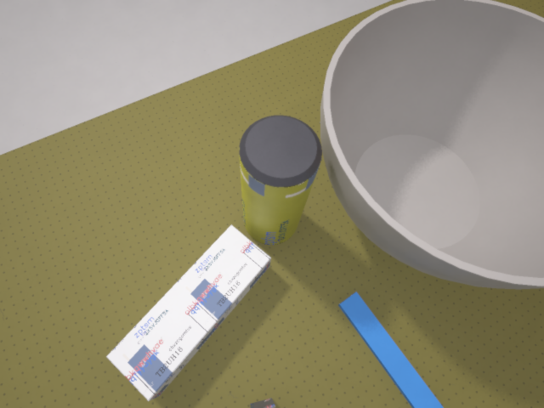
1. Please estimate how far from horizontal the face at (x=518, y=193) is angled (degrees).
57
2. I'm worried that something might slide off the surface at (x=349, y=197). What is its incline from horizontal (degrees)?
83
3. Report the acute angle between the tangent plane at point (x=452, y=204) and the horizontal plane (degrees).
0
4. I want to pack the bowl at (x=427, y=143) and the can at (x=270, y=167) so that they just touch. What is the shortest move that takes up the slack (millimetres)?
8
